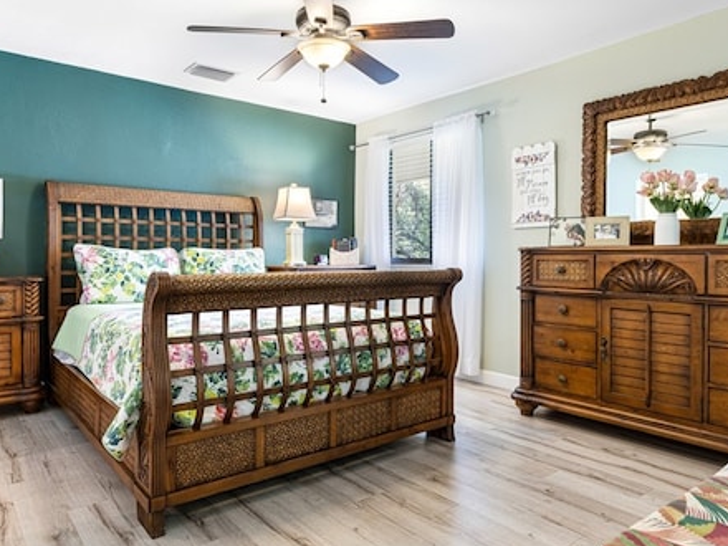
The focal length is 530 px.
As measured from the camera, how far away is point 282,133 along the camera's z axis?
527 centimetres

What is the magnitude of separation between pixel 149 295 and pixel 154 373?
30 cm

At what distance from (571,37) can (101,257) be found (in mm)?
3605

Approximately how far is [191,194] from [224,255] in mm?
700

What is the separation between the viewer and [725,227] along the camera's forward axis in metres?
2.97

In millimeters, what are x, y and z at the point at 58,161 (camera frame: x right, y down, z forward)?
(-2347, -859, 4002)

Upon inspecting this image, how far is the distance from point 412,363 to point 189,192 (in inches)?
108

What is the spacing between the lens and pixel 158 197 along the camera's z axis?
14.3 ft

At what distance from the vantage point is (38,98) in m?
3.89

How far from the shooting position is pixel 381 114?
551 centimetres

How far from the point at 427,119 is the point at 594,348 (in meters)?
2.71

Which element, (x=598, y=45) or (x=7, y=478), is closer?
(x=7, y=478)

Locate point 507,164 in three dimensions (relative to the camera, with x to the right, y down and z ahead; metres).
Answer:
(1.17, -0.89, 4.32)

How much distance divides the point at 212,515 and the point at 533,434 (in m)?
1.99

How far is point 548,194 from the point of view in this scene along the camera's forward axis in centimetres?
404

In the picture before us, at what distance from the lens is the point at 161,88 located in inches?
176

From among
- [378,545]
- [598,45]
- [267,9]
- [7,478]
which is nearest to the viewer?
[378,545]

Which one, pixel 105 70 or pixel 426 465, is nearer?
pixel 426 465

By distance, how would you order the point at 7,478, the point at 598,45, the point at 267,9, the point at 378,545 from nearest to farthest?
the point at 378,545 → the point at 7,478 → the point at 267,9 → the point at 598,45

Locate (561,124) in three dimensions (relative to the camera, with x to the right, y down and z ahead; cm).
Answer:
(148, -111, 396)

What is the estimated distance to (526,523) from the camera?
2.18 metres

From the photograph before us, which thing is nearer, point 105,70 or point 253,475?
point 253,475

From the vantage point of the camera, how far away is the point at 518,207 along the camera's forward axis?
4235 millimetres
